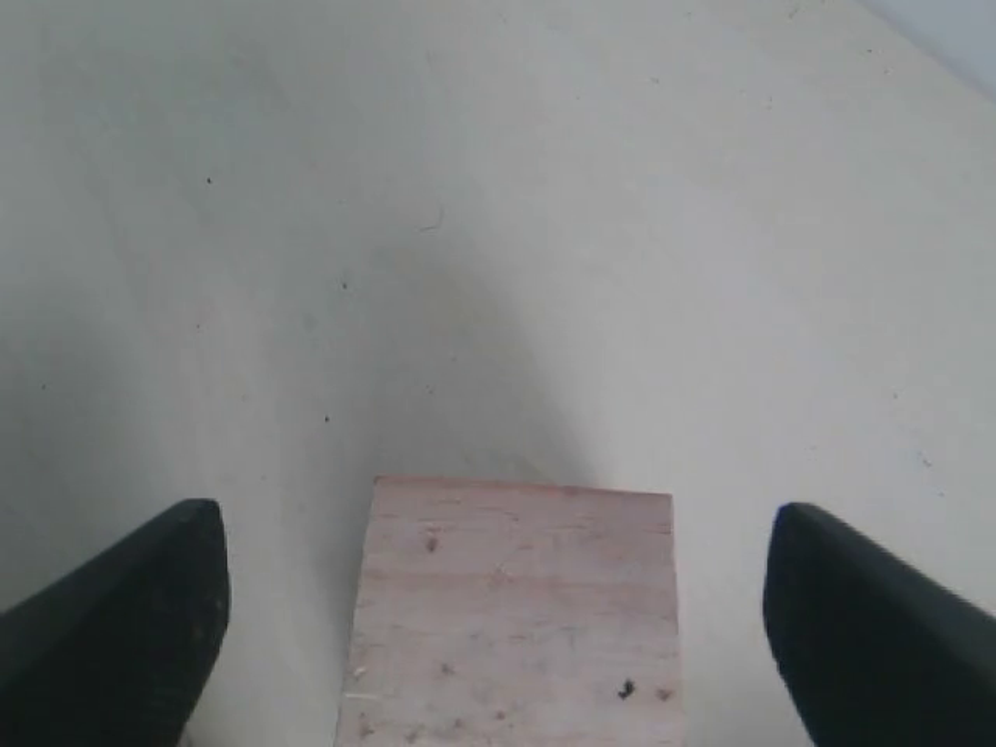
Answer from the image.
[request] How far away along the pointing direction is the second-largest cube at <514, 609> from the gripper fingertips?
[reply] 1.3 centimeters.
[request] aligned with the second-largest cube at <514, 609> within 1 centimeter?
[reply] No.
